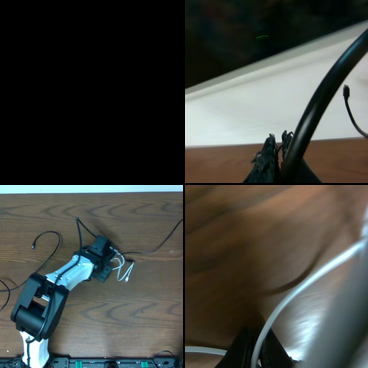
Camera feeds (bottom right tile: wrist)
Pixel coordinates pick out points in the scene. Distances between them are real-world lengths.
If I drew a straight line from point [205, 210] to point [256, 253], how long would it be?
3.4 cm
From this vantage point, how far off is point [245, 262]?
8.7 cm
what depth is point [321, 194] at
8.7 cm
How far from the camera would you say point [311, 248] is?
9.1 cm
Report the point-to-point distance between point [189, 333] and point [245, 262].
5.1 cm
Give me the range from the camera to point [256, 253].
8.7 cm
